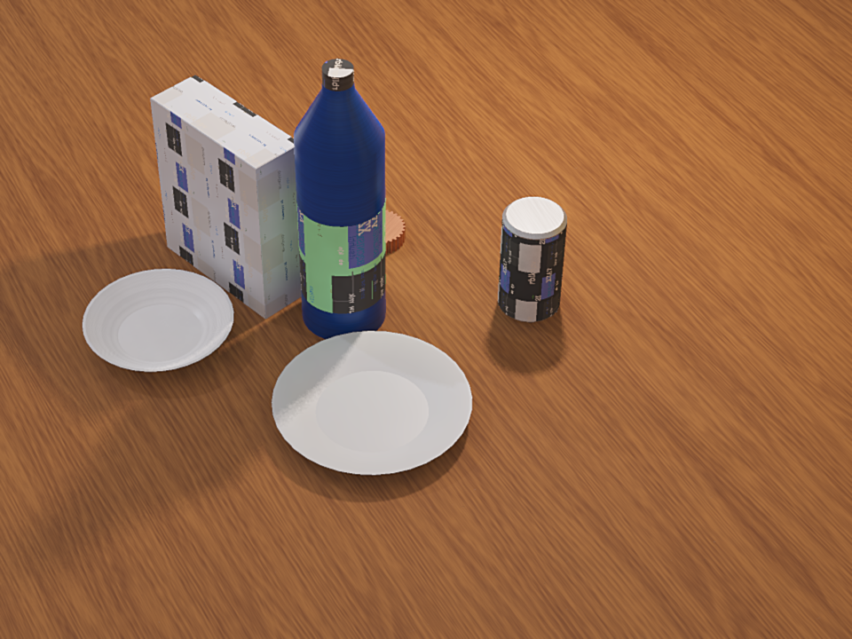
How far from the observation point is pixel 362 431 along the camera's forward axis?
5.593 feet

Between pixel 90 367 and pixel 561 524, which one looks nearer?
pixel 561 524

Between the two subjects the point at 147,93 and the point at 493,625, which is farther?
the point at 147,93

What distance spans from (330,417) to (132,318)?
254 mm

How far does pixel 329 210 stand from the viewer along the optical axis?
1684mm

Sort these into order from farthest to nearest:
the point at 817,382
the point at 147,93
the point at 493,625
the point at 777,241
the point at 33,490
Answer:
the point at 147,93 → the point at 777,241 → the point at 817,382 → the point at 33,490 → the point at 493,625

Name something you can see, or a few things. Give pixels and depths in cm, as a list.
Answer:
- box (228, 193): 175.2 cm
- bottle (341, 209): 168.2 cm

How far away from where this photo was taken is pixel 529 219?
176.0cm

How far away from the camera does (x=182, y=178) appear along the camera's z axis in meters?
1.806

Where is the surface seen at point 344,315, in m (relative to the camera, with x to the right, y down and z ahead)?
(-0.083, -0.004, 1.777)

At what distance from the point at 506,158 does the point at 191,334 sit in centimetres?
45.4

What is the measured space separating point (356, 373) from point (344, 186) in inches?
8.15

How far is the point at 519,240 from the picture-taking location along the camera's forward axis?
175.2 centimetres

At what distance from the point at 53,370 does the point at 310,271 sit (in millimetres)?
280

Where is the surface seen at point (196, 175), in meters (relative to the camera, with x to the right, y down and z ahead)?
(-0.234, -0.147, 1.781)

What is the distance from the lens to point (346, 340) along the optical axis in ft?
5.837

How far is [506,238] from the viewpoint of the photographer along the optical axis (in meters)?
1.766

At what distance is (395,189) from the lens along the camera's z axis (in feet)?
6.519
